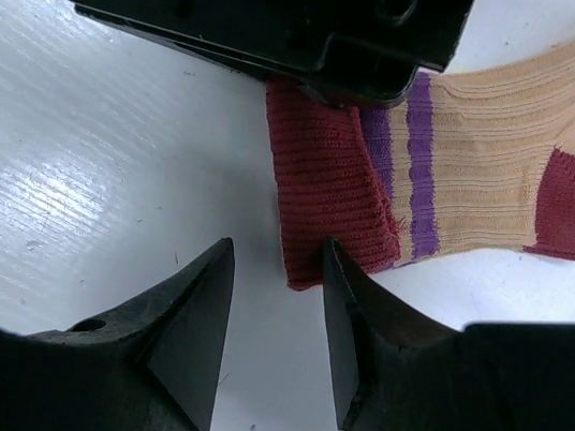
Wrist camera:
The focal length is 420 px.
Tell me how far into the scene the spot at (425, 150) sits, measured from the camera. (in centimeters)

16.8 cm

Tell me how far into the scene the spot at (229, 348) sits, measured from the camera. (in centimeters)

17.3 cm

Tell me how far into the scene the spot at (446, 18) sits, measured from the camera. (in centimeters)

5.8 cm

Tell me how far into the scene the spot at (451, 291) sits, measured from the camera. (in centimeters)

19.4 cm

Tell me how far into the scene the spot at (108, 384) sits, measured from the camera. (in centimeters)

5.3 cm

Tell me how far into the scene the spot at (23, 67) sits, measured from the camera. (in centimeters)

14.3 cm

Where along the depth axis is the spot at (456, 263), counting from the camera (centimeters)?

19.3 cm

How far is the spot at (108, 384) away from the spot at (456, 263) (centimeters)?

17.2 cm

